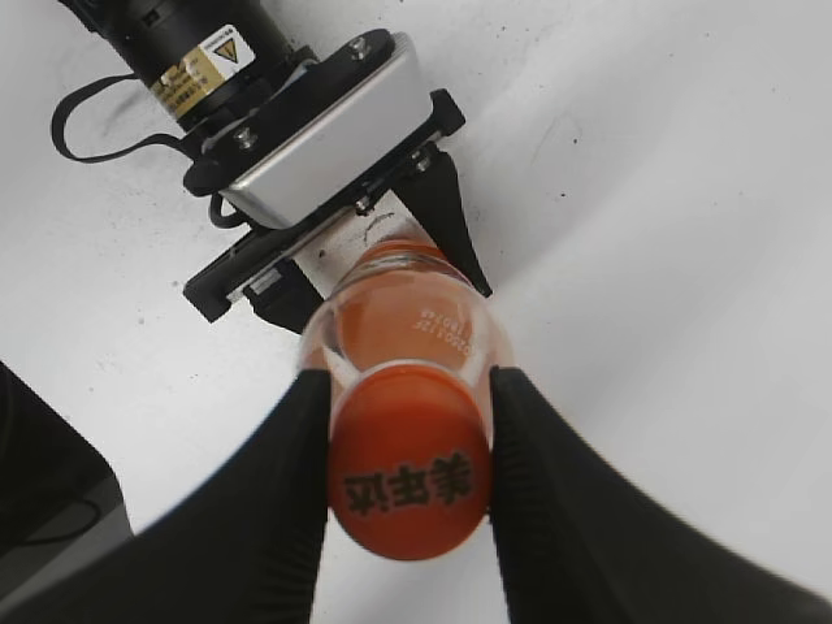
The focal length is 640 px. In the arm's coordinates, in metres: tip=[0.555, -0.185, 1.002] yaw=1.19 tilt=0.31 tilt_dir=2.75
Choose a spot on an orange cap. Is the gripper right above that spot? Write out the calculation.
Orange cap: at (410, 458)
Going straight down, the gripper lands at: (413, 422)
Error right in the picture ~ -0.001 m
Error up in the picture ~ -0.001 m
Picture right, in the arm's axes = (cos(yaw), sin(yaw)) = (cos(1.19), sin(1.19)) = (0.372, 0.928)
Picture up, in the arm's axes = (-sin(yaw), cos(yaw)) = (-0.928, 0.372)
Move = error right * picture right + error up * picture up = -0.001 * (0.372, 0.928) + (-0.001) * (-0.928, 0.372) = (0.001, -0.001) m
New position = tip + move = (0.555, -0.185) + (0.001, -0.001) = (0.556, -0.186) m
Length of the move = sqrt(0.001**2 + (-0.001)**2) = 0.001 m
Lined up (within 0.02 m)? 0.001 < 0.02, so yes
